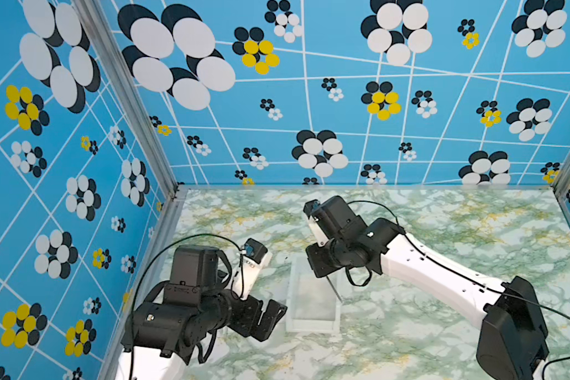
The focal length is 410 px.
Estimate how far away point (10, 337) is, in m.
0.678
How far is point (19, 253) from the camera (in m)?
0.707
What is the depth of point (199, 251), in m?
0.551
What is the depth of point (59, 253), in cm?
79.5
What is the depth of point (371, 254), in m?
0.639
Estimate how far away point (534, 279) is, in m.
1.023
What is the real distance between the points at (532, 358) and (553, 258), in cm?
58.9
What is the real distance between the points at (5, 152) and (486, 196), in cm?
112.0
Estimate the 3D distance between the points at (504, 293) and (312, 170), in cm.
78.7
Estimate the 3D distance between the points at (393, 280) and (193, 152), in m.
0.674
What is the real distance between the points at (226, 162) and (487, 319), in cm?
91.9
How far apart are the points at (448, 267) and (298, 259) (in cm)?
46.8
